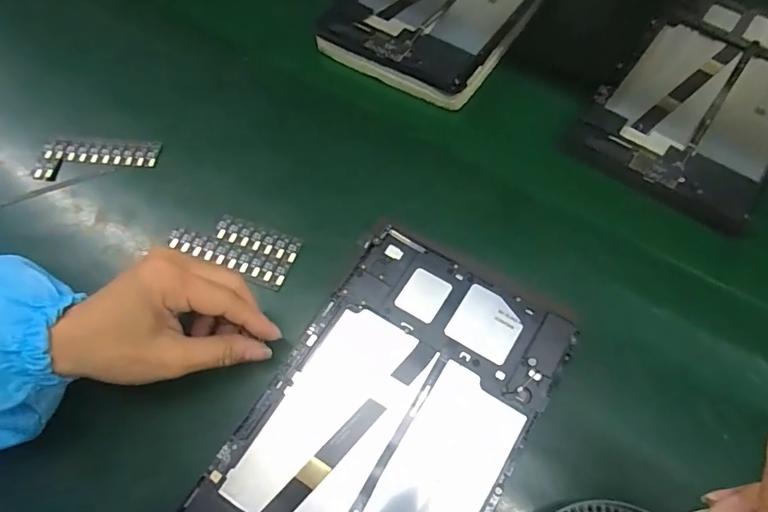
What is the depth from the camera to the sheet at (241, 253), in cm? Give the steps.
Edge pixels: (173, 230), (289, 270)
Real span across the view ≈ 9.4 cm
Span in pixels = √((289 - 173)² + (270 - 230)²) = 123 px
Focal length ≈ 460 px
Depth = focal length · real span / span in pixels = 460 · 9.4 / 123 = 35.2 cm
